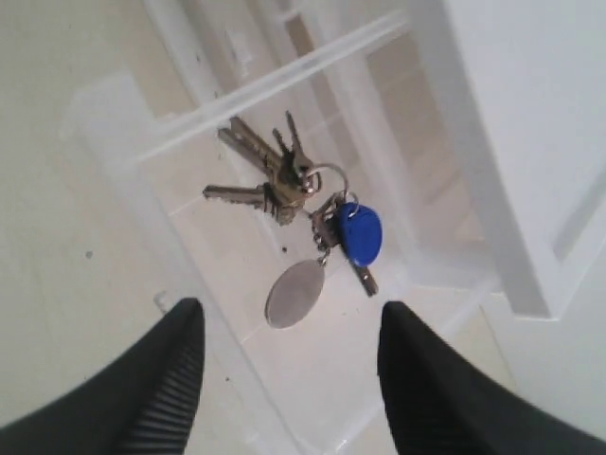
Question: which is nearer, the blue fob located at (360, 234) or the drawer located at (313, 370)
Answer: Pretty sure it's the blue fob.

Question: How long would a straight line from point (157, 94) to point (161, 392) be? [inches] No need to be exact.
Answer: Looks like 12 in.

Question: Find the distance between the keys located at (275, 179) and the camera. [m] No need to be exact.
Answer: Close to 0.22 m.

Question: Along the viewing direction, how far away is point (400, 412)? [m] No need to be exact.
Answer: It's 0.10 m away.

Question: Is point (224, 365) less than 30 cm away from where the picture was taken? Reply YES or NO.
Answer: NO

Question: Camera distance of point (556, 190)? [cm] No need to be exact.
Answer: Somewhere near 22 cm.

